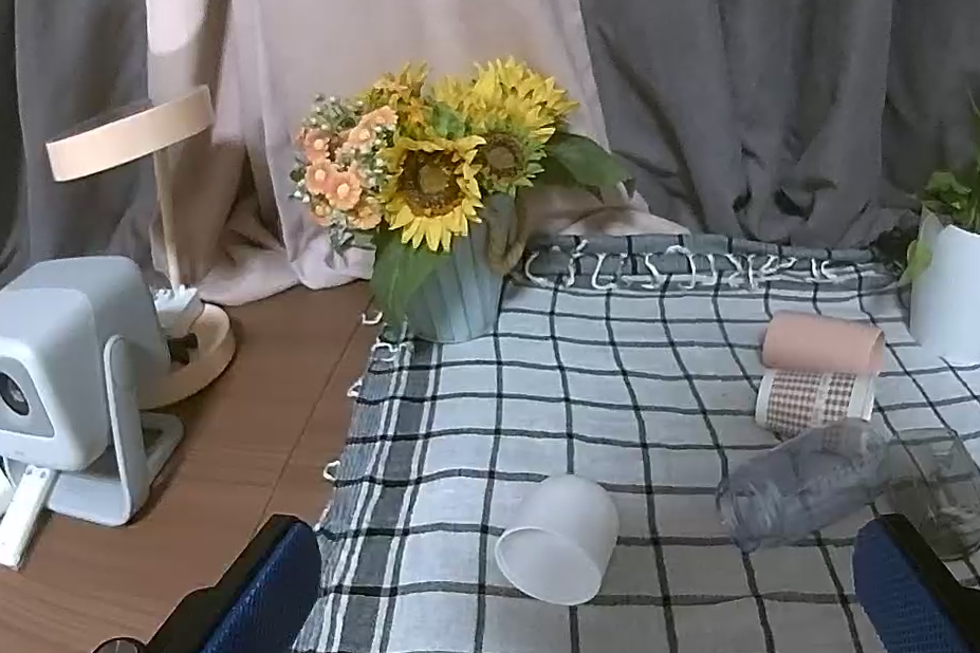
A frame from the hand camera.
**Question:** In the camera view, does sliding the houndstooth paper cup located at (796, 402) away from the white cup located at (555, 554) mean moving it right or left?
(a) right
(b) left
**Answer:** a

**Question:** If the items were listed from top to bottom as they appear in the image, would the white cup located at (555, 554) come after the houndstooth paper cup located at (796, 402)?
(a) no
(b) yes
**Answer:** b

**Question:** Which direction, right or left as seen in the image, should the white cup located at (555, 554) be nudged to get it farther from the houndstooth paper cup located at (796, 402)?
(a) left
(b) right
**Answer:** a

